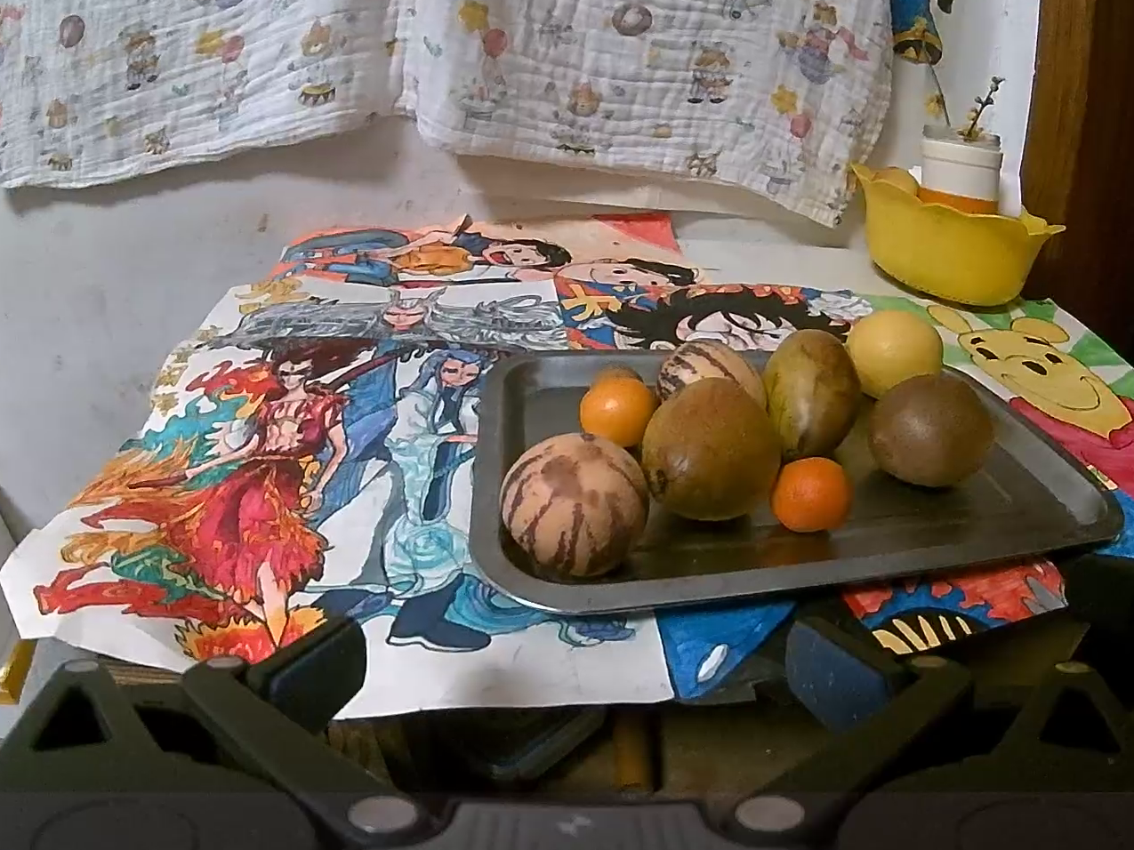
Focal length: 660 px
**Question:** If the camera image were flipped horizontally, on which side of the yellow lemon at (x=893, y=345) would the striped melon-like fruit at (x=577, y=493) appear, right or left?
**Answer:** right

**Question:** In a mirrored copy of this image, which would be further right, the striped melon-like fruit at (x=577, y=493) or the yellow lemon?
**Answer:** the striped melon-like fruit

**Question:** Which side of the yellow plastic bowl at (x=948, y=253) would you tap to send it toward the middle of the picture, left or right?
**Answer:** right

